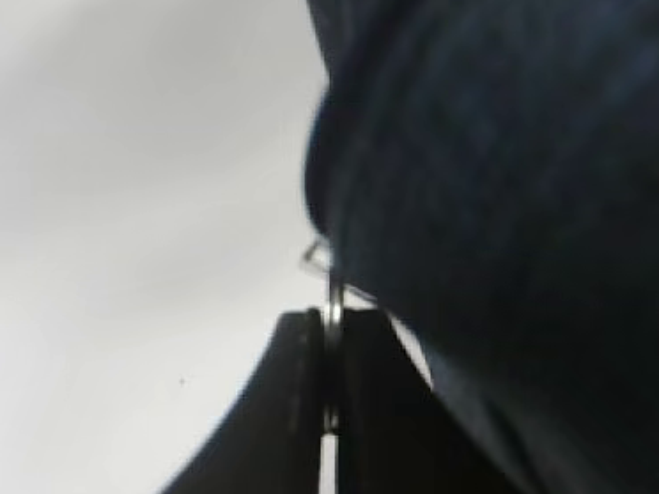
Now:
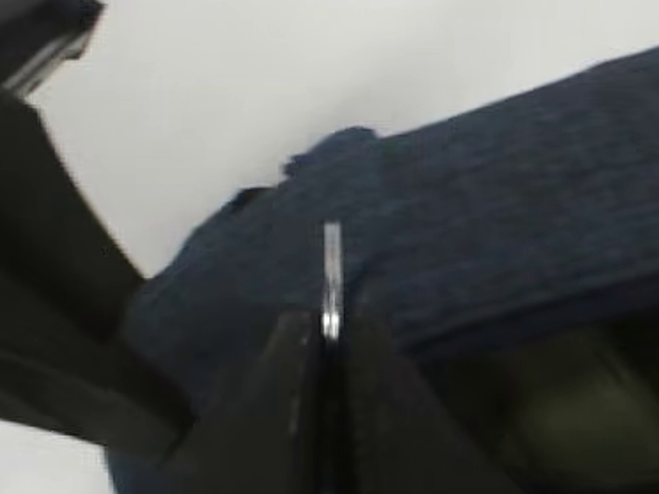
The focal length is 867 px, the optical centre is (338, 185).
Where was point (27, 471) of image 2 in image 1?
[159, 199]
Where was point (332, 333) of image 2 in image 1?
on the gripper
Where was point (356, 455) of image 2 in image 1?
on the gripper
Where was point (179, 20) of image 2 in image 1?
out of view
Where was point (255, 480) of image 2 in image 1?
on the gripper
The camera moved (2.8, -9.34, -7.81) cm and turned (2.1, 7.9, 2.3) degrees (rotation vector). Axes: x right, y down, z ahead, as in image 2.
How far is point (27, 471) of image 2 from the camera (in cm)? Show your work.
In image 1: (159, 199)
Lens distortion: small
Without the rotation = (159, 199) rotated by (-2.1, -7.9, -2.3) degrees = (31, 242)
Shift in y = 242 − 471 = -229 px
Pixels from centre = 242 − 185 = 57 px
Depth = (focal length × move down − pixels from centre × move ahead) ÷ shift = (867 × (-9.34) − 57 × (-7.81)) ÷ (-229) = (-8097.78 − (-445.17)) ÷ (-229) = -7652.61 ÷ (-229) = 33.4 cm
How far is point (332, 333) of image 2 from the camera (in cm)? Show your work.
In image 1: it moves with the camera, so can't triangulate
Depth by eye ≈ 10.8 cm
